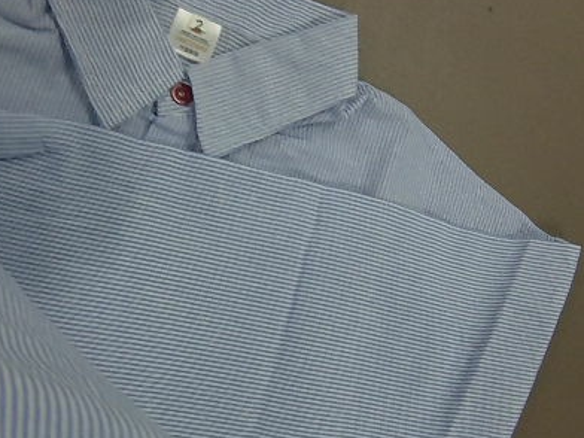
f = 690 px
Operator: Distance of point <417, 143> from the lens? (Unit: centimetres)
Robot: 42.8 centimetres
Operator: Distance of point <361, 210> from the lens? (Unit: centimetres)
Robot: 40.8 centimetres
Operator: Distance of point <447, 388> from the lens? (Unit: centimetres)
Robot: 42.1 centimetres
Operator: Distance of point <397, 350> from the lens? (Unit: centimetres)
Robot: 41.3 centimetres
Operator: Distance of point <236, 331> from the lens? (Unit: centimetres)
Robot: 37.5 centimetres
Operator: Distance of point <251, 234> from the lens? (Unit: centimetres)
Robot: 38.3 centimetres
